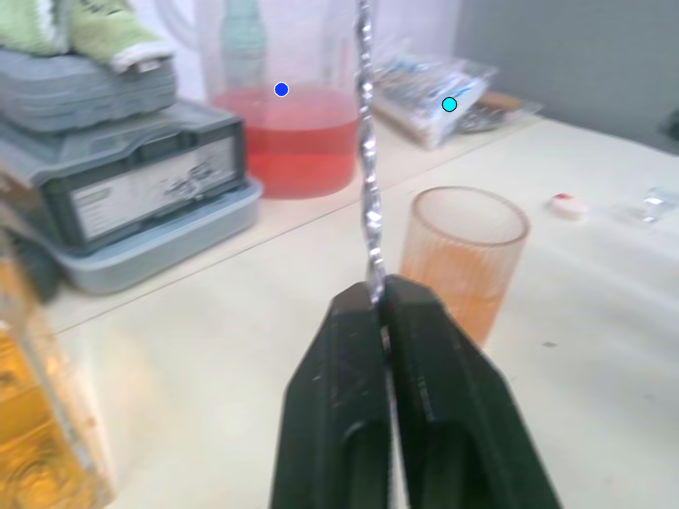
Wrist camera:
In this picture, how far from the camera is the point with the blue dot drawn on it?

0.366 m

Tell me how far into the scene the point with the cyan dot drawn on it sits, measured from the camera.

0.542 m

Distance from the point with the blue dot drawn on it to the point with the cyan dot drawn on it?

0.268 m

